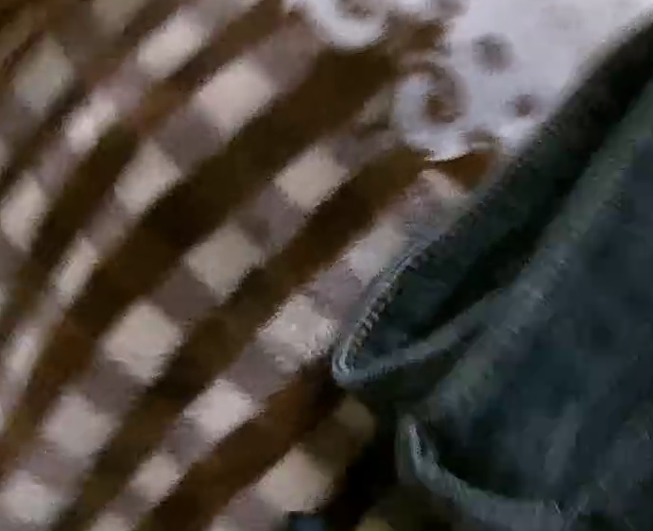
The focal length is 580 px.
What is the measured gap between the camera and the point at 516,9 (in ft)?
0.761

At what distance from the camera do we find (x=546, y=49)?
0.230m

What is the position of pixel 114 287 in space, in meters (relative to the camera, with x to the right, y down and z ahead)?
(-0.080, 0.006, 0.209)

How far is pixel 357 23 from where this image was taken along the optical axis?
0.742 ft

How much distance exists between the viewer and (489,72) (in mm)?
227

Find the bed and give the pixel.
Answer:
(81,259)

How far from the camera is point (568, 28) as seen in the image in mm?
232

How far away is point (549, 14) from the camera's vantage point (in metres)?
0.233

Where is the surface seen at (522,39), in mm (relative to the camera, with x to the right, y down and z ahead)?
(79, -101, 230)

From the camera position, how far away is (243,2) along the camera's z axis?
0.736 ft

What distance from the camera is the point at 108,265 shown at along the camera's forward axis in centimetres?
21.0
